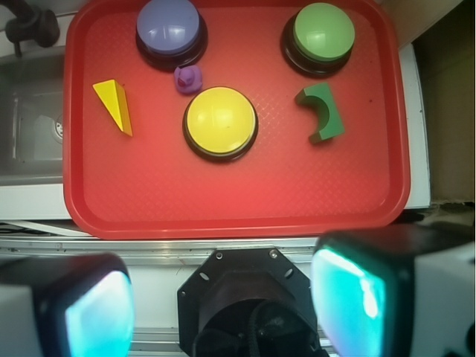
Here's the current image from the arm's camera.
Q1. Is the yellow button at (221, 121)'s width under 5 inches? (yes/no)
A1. Yes

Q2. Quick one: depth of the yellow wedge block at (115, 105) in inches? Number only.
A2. 10.3

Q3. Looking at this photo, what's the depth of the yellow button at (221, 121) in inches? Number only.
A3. 10.4

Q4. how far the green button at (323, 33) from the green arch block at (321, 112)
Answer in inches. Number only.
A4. 3.5

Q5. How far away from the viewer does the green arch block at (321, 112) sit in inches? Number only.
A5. 11.1

